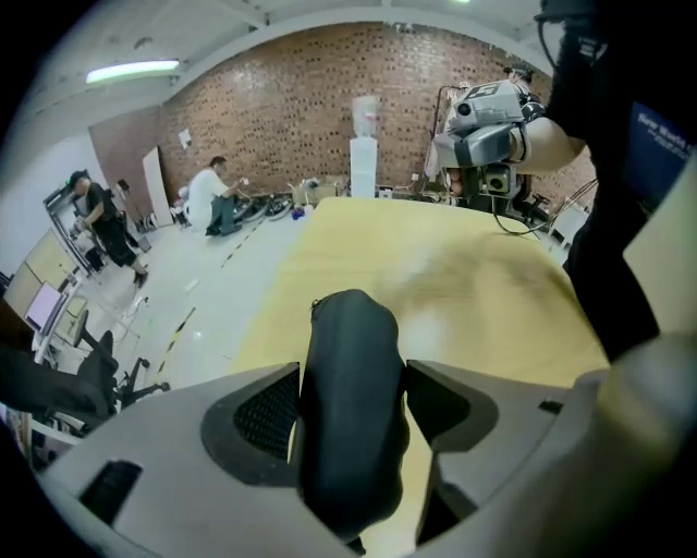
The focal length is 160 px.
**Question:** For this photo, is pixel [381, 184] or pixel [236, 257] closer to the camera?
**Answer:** pixel [236, 257]

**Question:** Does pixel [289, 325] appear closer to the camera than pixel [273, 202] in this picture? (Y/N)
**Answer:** Y

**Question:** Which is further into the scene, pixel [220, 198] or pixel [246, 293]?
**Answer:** pixel [220, 198]

